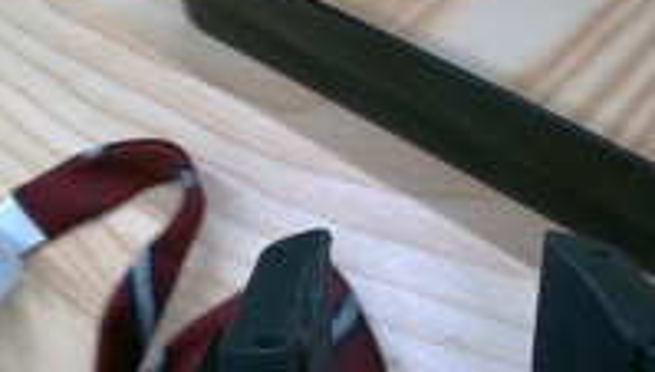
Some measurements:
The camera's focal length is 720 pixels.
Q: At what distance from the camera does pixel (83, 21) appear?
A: Roughly 22.4 centimetres.
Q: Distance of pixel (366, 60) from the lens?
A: 17.0 centimetres from the camera.
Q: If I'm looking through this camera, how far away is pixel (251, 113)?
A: Somewhere near 19.3 centimetres.
